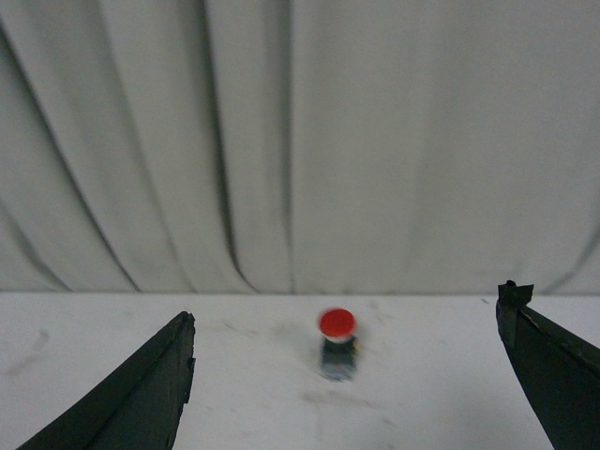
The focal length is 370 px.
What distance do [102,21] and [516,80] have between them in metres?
0.354

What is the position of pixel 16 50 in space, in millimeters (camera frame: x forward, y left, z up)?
(327, 251, 159)

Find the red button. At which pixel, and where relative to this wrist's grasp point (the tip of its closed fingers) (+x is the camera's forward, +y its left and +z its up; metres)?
(337, 323), offset (0.270, -0.028, -0.071)

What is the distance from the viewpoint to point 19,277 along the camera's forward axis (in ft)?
1.743

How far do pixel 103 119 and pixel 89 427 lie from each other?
0.371 meters

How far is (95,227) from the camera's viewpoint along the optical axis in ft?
1.495

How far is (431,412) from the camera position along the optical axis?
367 mm

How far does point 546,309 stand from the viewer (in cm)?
47.0

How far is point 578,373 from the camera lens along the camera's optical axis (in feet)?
0.244

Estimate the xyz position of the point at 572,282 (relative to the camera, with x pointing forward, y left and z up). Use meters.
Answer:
(0.462, -0.339, -0.066)

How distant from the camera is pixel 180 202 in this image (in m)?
0.408

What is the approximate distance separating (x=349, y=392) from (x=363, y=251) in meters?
0.157

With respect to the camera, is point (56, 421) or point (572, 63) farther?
point (572, 63)

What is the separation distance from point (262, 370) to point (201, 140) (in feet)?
0.847

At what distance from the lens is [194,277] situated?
19.50 inches

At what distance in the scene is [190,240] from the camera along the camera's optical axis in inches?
17.54

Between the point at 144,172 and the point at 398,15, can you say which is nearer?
the point at 398,15

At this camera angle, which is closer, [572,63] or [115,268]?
[572,63]
